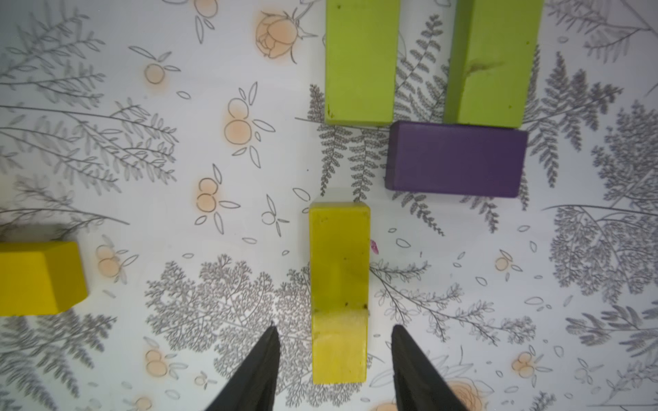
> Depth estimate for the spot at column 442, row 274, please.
0.129 m
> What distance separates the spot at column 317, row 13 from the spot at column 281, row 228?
0.095 m
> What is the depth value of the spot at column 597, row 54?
0.113 m
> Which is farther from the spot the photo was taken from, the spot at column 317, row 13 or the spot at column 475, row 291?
the spot at column 475, row 291
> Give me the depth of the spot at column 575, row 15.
0.109 m
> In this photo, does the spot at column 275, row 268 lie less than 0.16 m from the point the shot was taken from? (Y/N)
Y
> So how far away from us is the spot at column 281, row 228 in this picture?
0.120 m
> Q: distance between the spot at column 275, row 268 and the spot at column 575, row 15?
0.186 m
